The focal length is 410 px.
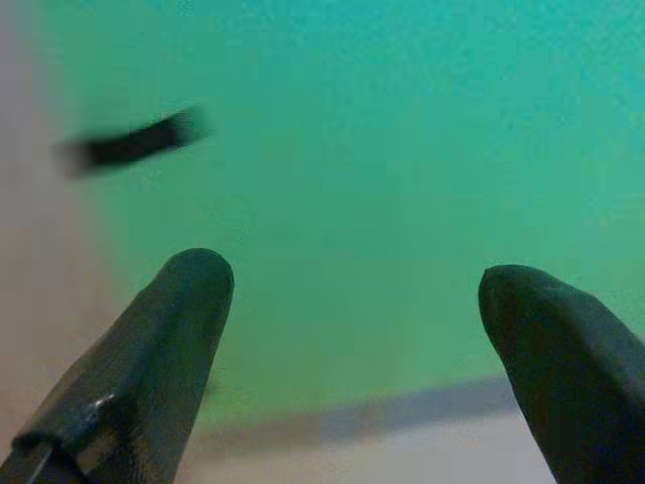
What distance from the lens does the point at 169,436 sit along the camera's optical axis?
0.068 m

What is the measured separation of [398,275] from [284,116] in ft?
0.335

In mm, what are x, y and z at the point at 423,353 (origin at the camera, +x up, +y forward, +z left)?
(-67, 246, -59)

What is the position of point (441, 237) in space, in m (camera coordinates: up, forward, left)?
(0.002, 0.217, -0.061)

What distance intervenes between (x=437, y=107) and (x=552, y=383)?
146 millimetres

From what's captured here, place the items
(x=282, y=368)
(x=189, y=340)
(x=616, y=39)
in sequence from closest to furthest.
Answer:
(x=189, y=340)
(x=616, y=39)
(x=282, y=368)

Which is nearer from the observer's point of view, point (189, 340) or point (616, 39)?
point (189, 340)

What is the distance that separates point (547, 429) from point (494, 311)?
0.026m

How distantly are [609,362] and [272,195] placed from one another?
15.6 cm

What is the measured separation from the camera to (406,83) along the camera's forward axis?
18.5 centimetres

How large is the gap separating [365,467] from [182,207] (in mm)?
249

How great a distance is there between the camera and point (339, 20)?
0.560 ft

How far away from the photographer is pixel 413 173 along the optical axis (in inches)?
7.93

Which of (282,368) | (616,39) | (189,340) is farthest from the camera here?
(282,368)

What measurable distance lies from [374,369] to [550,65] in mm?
185

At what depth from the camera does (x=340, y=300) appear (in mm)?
224

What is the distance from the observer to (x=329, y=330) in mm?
231

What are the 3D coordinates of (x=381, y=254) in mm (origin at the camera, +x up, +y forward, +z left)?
(-7, 216, -29)

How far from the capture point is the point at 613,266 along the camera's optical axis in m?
0.240

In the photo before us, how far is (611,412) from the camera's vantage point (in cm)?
6.0

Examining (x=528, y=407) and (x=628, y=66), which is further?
(x=628, y=66)

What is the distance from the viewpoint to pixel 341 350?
238mm
